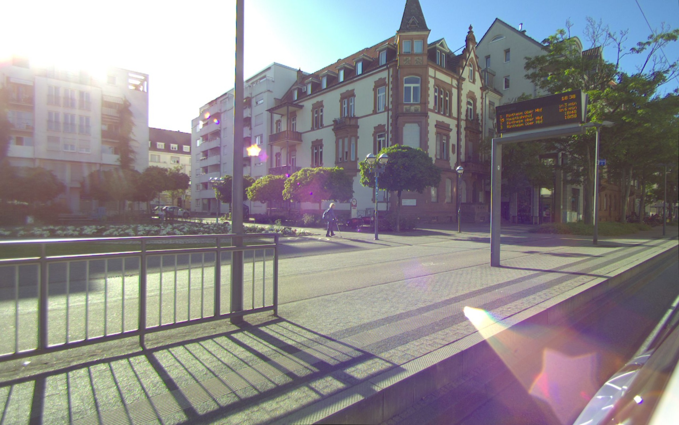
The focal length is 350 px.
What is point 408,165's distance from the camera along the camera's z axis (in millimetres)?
20349

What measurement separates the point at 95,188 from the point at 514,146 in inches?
1671

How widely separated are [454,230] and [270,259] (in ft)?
47.5

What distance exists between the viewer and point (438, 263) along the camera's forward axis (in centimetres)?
822

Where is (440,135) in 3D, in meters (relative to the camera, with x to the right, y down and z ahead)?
(9.56, -6.29, 31.68)

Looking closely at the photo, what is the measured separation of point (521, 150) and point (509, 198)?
26.4 feet

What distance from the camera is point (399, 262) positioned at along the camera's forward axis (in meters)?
8.56

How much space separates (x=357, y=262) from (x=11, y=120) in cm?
5620

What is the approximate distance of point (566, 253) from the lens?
1005 centimetres

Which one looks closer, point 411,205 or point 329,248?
point 329,248

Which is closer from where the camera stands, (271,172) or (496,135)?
(496,135)

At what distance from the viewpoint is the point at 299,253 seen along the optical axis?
11338mm

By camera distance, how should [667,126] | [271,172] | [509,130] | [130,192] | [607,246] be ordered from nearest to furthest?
[509,130], [607,246], [667,126], [130,192], [271,172]

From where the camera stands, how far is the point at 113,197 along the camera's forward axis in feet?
131

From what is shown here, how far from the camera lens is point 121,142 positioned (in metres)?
44.8

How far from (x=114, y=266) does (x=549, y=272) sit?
380 inches

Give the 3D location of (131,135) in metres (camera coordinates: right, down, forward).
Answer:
(-26.67, -9.23, 45.88)

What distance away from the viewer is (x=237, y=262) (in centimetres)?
965

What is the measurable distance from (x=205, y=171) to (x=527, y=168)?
177 feet

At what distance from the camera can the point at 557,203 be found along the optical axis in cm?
3665

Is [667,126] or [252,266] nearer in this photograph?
[252,266]

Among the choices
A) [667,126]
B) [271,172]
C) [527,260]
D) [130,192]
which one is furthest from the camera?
[271,172]

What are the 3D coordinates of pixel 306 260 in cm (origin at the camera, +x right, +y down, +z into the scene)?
(-79, 137, 968)
